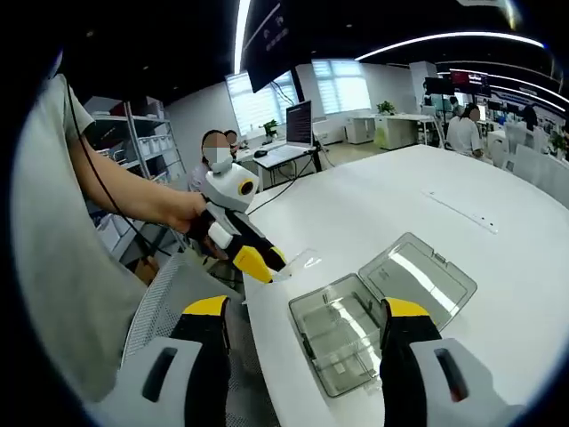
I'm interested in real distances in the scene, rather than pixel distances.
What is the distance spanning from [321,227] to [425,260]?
11.56 inches

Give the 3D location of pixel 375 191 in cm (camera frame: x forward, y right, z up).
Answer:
(59.5, 25.6, 8.5)

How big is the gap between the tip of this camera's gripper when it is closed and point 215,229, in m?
0.15

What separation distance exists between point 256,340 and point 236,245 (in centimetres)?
17.9

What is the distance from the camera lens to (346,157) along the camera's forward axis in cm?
335.6

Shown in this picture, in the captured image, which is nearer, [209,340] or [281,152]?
[209,340]

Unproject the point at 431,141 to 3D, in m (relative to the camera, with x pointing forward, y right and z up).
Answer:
(3.012, 2.782, 1.586)

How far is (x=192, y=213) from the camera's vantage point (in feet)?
0.82

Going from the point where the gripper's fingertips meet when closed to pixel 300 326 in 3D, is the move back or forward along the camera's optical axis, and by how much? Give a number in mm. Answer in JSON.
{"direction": "forward", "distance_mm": 100}

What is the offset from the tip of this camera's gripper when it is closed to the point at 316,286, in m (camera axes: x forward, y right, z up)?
(0.208, 0.021, -0.076)

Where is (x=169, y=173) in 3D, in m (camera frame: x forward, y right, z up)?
(2.561, -2.209, 0.731)

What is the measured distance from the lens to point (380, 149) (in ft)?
11.38

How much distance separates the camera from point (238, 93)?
130.59 inches

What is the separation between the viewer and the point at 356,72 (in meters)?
3.67

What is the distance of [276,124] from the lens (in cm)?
274.9

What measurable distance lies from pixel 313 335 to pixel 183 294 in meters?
0.21

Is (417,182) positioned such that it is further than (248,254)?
Yes

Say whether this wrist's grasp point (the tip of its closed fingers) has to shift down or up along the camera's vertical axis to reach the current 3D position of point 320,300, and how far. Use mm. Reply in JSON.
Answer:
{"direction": "down", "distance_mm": 80}

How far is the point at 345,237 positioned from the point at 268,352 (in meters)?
0.30

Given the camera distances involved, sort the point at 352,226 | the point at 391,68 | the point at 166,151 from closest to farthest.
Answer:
1. the point at 352,226
2. the point at 166,151
3. the point at 391,68

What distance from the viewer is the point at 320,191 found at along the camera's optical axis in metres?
0.69

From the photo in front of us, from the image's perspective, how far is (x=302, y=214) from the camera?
57.5 cm

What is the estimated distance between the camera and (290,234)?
503 millimetres

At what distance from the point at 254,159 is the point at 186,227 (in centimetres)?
84.2

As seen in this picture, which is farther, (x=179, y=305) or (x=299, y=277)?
(x=299, y=277)

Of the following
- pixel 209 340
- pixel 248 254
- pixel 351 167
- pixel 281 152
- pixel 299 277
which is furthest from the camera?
pixel 281 152

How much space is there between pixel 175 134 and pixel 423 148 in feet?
14.79
